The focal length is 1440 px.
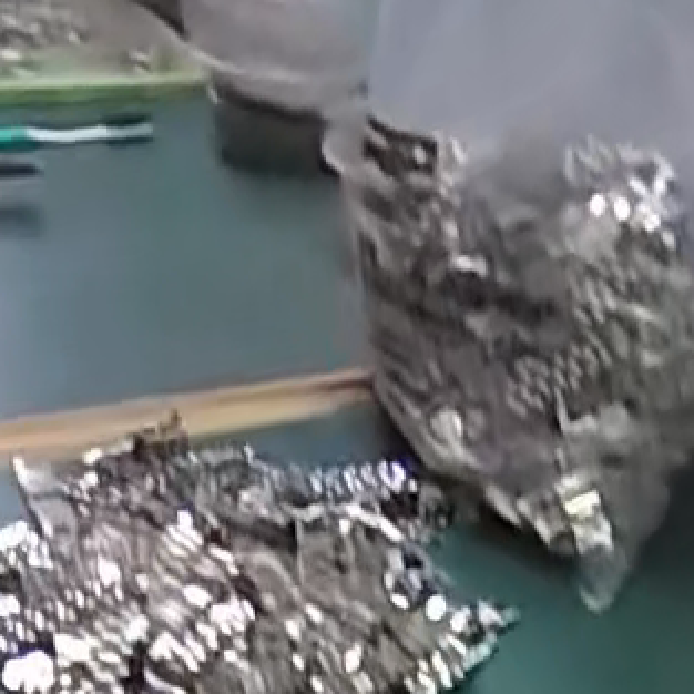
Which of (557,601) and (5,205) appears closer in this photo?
(557,601)

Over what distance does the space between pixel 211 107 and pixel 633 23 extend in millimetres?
403

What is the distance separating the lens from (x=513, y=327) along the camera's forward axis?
0.519m

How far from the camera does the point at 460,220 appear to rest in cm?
52.9

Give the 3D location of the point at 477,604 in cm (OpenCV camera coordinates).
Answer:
(4.4, 8.6, 47.9)

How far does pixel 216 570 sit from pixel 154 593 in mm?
24

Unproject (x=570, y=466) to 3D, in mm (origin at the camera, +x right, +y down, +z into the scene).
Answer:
(81, 43, 518)

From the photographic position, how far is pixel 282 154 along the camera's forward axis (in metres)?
0.961

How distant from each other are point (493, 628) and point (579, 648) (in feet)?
0.105

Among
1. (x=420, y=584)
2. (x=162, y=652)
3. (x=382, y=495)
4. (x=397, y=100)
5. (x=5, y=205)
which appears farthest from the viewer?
(x=5, y=205)

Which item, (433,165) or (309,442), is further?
(309,442)

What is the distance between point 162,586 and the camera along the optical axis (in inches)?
17.74

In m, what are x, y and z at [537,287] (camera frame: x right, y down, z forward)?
(0.067, -0.021, 0.512)

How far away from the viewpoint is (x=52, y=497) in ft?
1.744

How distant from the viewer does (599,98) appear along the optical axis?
2.181 feet

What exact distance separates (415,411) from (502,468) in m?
0.044

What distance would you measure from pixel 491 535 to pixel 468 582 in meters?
0.045

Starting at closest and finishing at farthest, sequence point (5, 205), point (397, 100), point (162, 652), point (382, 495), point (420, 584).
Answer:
point (162, 652) < point (420, 584) < point (382, 495) < point (397, 100) < point (5, 205)

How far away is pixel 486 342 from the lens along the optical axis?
52.6cm

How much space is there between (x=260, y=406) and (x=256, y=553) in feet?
0.500

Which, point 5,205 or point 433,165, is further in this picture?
point 5,205

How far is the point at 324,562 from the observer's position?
484 mm

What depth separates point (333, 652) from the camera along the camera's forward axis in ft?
1.453
